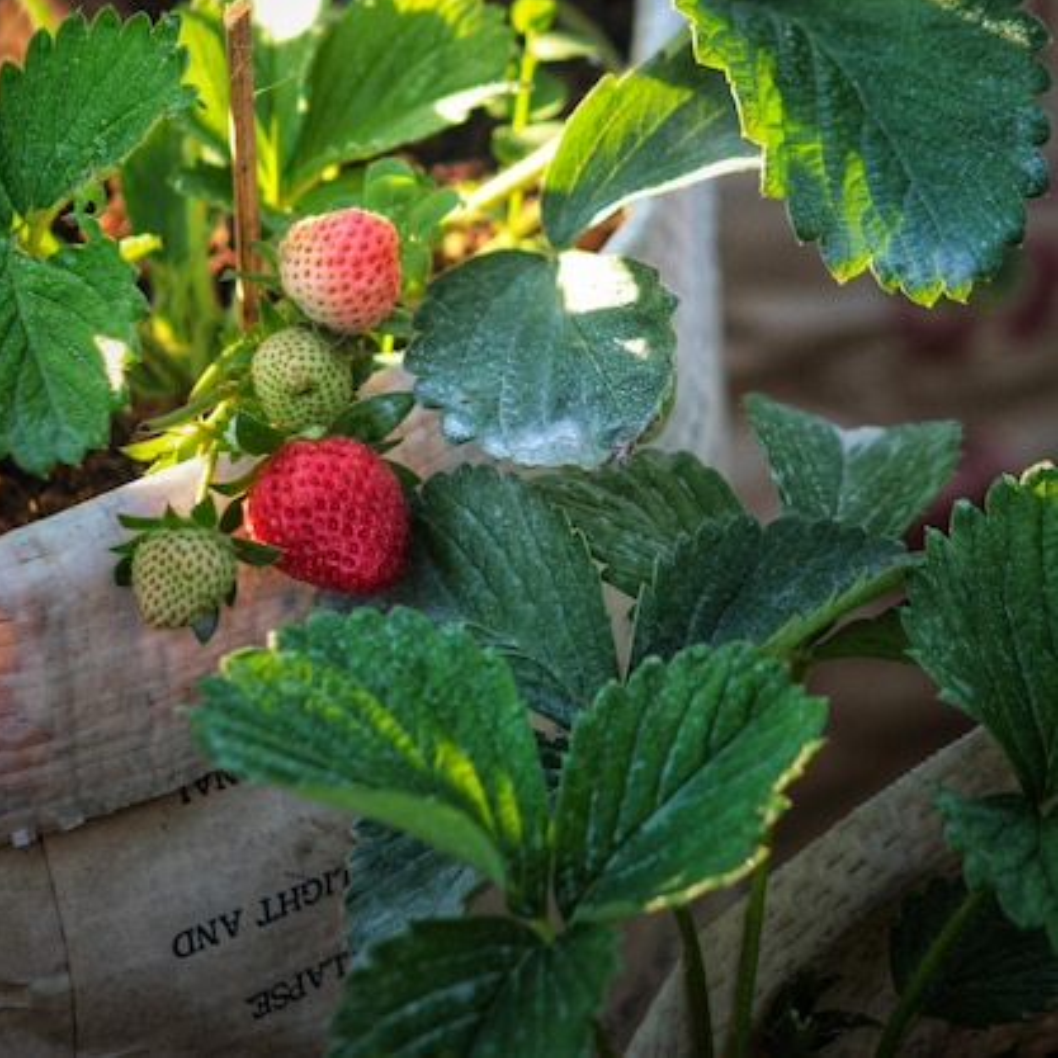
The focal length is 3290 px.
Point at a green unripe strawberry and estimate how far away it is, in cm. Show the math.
Position in the image: (300, 379)
Edges: (270, 336), (331, 422)
Size in the image = sqrt((331 - 270)^2 + (422 - 336)^2) = 105 px
True size ≈ 1.9 cm
Depth = focal length * true size / size in the image = 3290 * 1.9 / 105 = 59.5 cm
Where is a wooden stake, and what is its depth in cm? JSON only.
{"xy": [242, 150], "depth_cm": 60.8}
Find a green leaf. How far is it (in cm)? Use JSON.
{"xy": [889, 87], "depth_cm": 61.3}
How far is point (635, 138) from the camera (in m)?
0.628
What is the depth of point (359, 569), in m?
0.576
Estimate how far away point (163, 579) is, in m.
0.568
